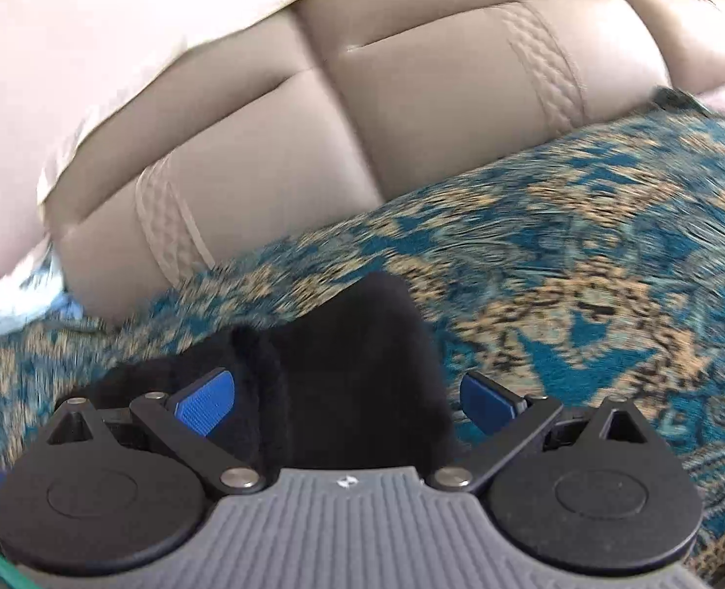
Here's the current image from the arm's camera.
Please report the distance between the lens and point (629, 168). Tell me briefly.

26.2 centimetres, roughly.

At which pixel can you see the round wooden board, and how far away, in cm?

I can't tell, because I don't see any round wooden board.

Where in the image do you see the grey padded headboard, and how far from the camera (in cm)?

(352, 143), 52.1 centimetres

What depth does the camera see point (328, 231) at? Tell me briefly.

Roughly 48.3 centimetres from the viewpoint.

